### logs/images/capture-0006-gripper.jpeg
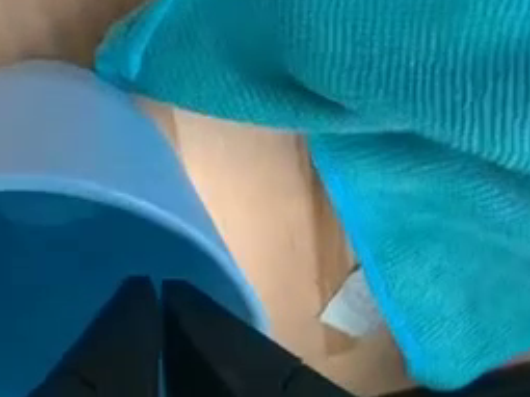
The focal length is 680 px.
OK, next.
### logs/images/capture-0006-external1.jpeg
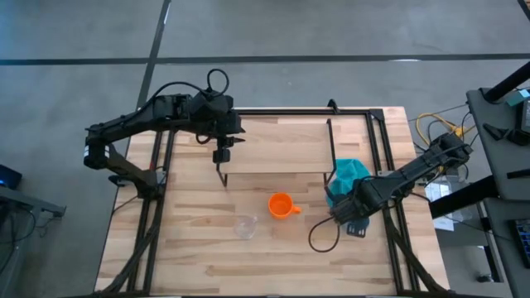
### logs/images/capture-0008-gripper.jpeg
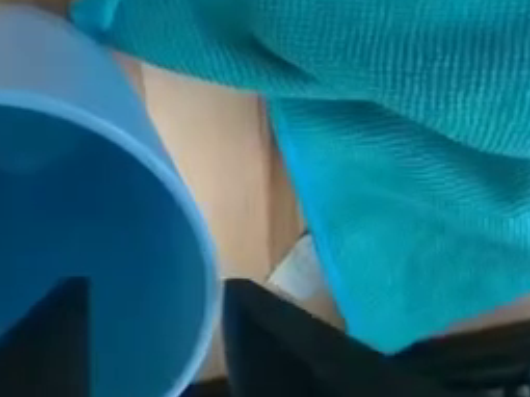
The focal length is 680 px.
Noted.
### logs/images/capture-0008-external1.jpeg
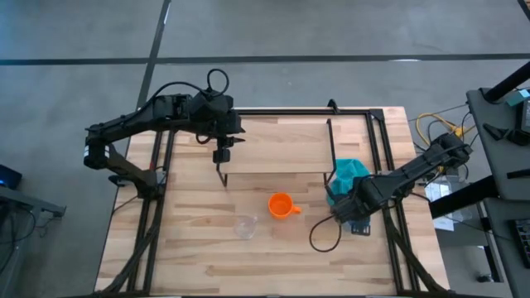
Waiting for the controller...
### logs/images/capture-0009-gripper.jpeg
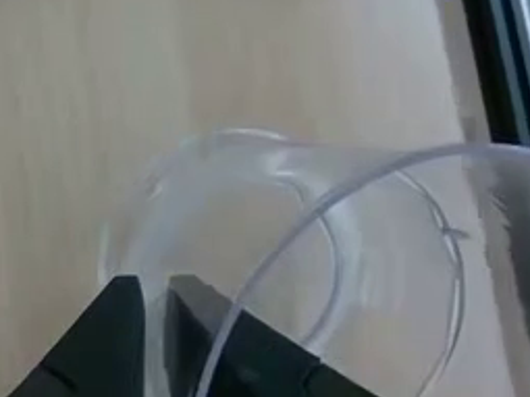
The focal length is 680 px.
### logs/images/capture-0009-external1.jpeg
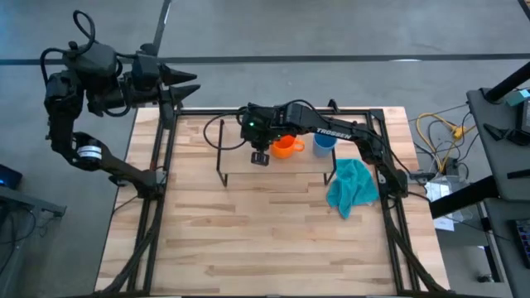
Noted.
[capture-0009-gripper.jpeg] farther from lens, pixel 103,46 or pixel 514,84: Pixel 514,84.
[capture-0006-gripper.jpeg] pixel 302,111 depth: 17.7 cm.
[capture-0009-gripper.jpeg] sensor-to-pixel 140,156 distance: 17.8 cm.
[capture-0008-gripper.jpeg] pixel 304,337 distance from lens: 8.7 cm.
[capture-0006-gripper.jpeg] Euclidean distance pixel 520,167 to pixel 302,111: 5.1 cm.
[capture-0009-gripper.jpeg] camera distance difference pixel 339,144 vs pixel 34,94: 3.2 cm.
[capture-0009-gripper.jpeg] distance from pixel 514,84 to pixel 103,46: 28.4 cm.
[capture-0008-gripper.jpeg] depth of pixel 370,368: 8.1 cm.
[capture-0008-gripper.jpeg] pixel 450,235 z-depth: 24.3 cm.
